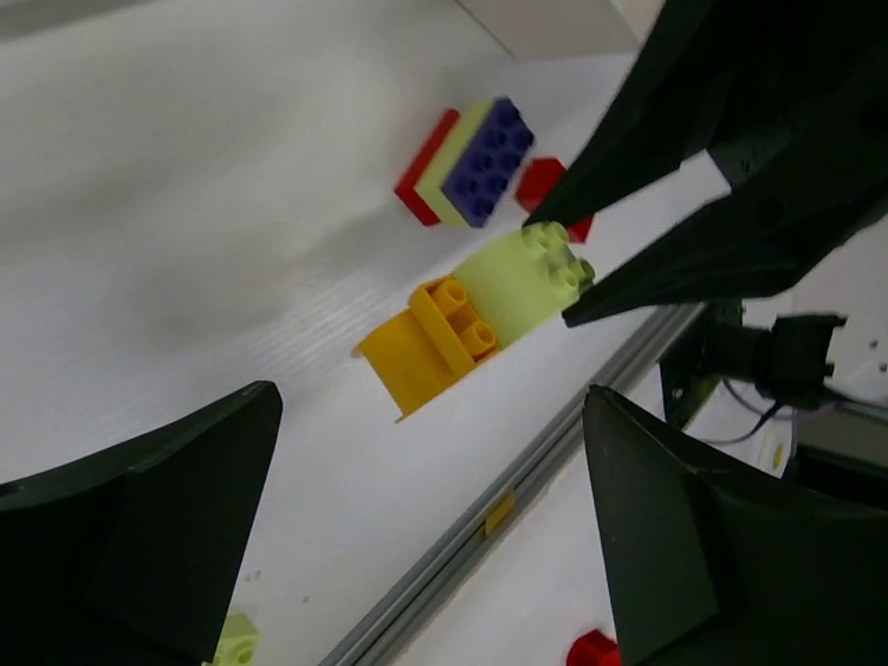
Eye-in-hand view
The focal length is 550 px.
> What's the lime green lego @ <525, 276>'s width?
3.1 cm
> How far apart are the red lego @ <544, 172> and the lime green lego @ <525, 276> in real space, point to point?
20.0 cm
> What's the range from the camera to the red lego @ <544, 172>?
35.7 cm
